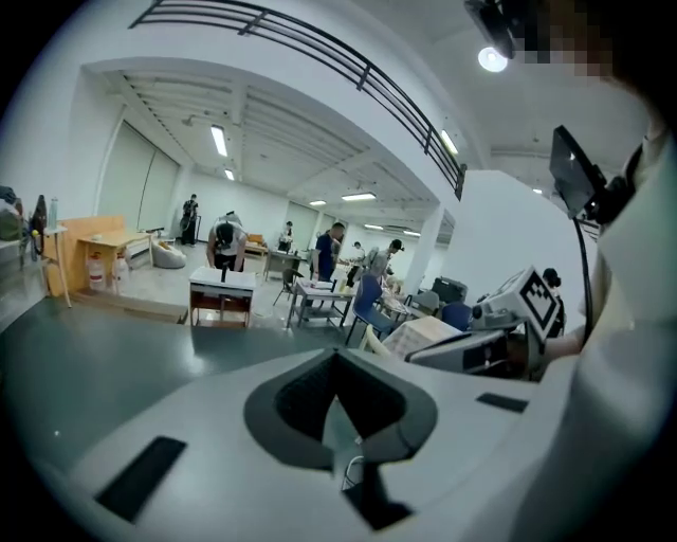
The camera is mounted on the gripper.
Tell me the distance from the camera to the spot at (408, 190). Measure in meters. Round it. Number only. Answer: 2.9
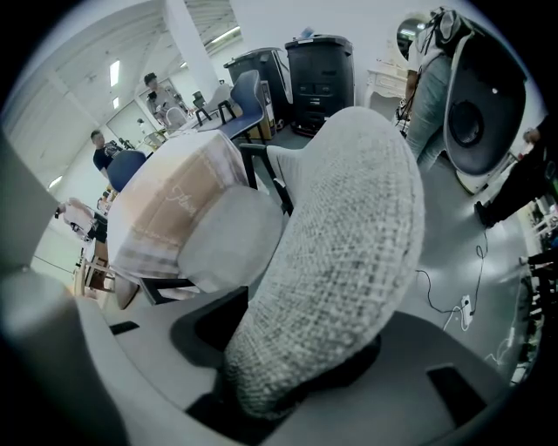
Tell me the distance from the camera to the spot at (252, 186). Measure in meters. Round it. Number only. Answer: 0.5
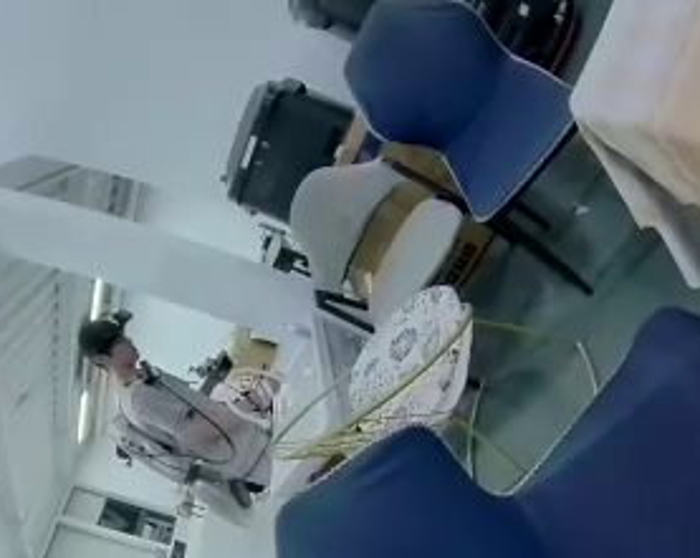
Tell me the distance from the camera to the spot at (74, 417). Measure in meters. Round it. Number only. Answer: 3.5
